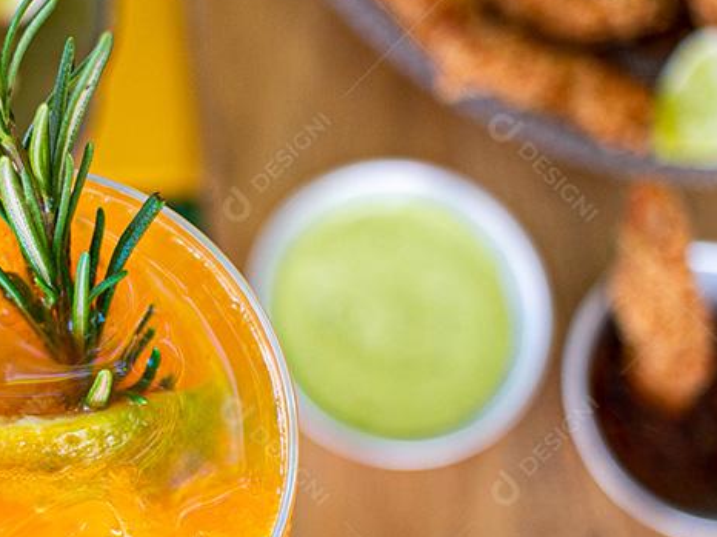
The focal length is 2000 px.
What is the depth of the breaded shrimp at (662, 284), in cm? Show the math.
Endpoints: (631, 187), (687, 409)
Actual size ≈ 5.7 cm
Size in pixels = √((687 - 631)² + (409 - 187)²) = 229 px
Depth = focal length · actual size / size in pixels = 2000 · 5.7 / 229 = 49.8 cm
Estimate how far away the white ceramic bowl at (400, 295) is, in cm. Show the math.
Endpoints: (400, 160), (400, 470)
Actual size ≈ 7.9 cm
Size in pixels = 470 - 160 = 310 px
Depth = focal length · actual size / size in pixels = 2000 · 7.9 / 310 = 51.0 cm
